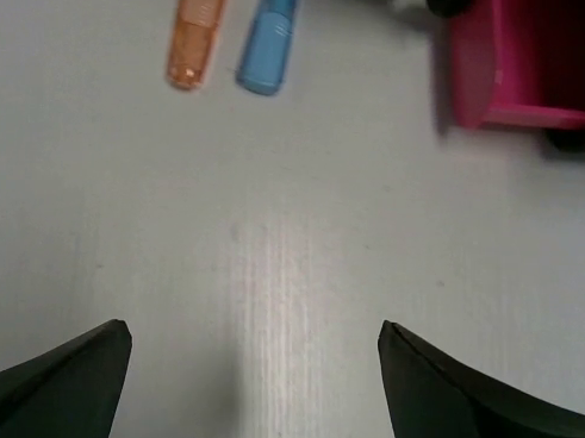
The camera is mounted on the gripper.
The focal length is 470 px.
Is the gripper lined up with the orange pen at x=199, y=10 to within 20 millimetres? True or false?

False.

Is the gripper lined up with the blue pen at x=261, y=75 to within 27 millimetres? True or false?

True.

Depth to the blue pen at x=261, y=75, please. Use millimeters. Roughly is fine.

279 millimetres.

